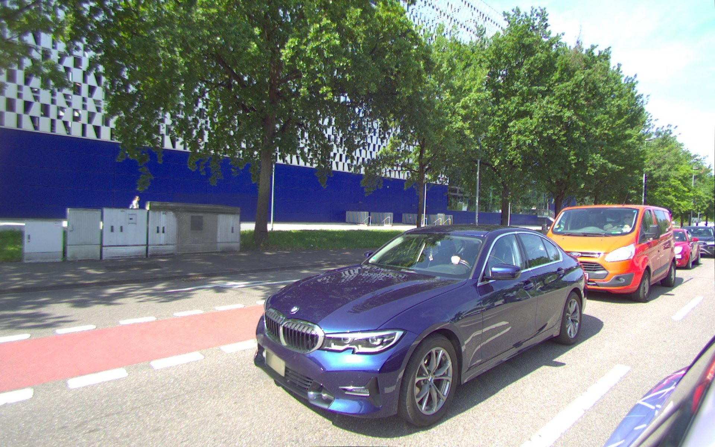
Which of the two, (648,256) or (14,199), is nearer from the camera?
(648,256)

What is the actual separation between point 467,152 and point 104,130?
71.9 ft

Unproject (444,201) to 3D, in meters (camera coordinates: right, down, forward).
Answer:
(11.30, -2.13, 45.58)

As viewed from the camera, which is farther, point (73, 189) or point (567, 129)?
point (567, 129)

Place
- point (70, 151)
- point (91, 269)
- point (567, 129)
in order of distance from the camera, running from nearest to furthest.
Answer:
point (91, 269) → point (70, 151) → point (567, 129)

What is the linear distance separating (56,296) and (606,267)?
10355 millimetres

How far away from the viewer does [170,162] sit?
83.2 feet

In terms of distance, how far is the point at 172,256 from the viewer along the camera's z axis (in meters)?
11.9

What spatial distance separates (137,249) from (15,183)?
1520 centimetres

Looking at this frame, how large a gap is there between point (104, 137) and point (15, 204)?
579cm

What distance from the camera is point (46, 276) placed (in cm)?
822

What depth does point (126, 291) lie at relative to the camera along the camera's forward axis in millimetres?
7434

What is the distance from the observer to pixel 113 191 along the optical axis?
23296 millimetres

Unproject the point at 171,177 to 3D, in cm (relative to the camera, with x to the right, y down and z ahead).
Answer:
(-1248, -277, 2540)

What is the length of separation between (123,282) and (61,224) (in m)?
3.49

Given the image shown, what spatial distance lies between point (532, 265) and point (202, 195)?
2622cm

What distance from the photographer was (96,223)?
10.6 meters

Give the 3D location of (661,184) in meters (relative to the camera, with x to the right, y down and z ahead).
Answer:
(37.48, -4.01, 44.89)

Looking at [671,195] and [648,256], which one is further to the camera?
[671,195]

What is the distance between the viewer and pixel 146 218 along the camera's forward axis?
38.1 feet

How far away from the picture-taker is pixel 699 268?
12.8 meters

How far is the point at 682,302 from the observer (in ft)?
23.3

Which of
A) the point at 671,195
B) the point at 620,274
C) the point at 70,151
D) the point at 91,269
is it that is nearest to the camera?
the point at 620,274
